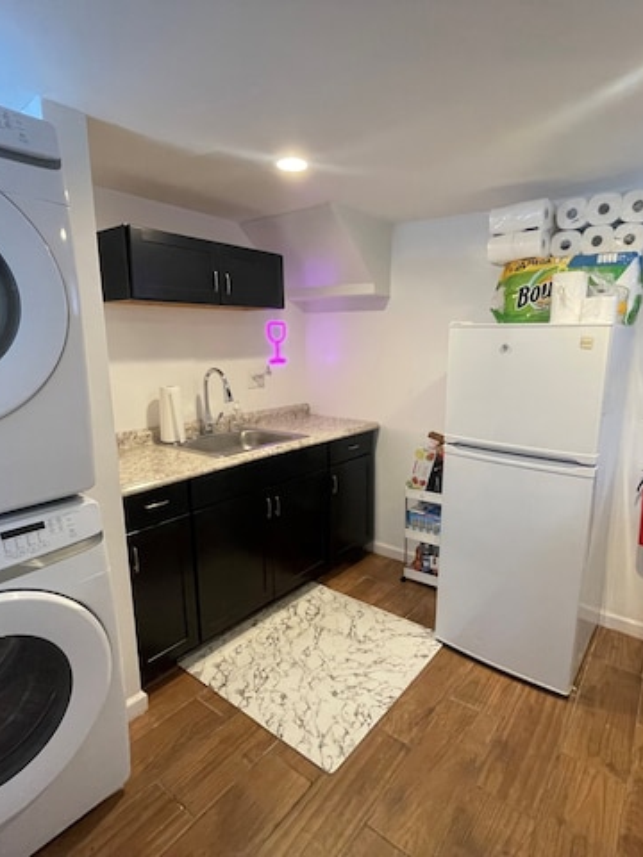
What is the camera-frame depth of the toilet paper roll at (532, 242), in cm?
207.6
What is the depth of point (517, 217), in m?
2.078
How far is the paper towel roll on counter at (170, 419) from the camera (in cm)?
244.1
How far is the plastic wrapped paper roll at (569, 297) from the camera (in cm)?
184.0
